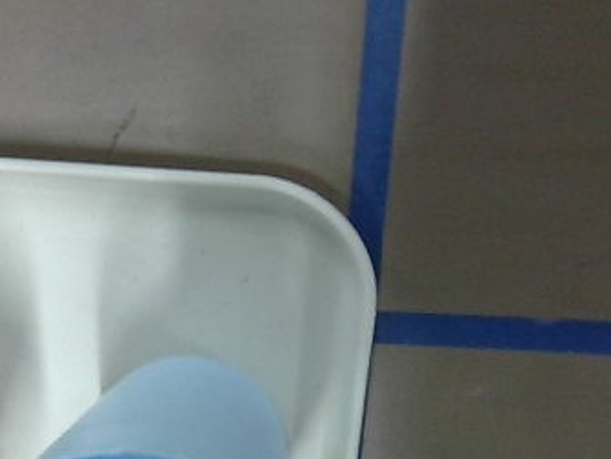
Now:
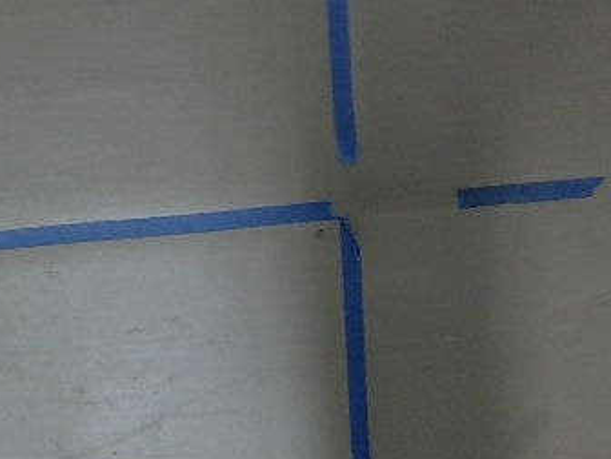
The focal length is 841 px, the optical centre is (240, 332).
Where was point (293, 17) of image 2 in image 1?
out of view
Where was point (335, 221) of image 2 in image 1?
out of view
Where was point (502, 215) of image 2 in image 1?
out of view
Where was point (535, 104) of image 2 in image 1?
out of view
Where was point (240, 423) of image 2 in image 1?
out of view
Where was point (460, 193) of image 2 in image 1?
out of view
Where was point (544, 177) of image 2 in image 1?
out of view
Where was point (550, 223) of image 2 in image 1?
out of view
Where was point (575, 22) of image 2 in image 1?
out of view
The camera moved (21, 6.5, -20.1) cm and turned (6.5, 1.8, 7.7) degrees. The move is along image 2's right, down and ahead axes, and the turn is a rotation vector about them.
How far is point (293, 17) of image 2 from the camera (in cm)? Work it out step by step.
Match in image 1: out of view, so can't triangulate
Depth by eye ≈ 41.4 cm
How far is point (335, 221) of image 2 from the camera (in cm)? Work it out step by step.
Match in image 1: out of view, so can't triangulate
Depth by eye ≈ 43.7 cm
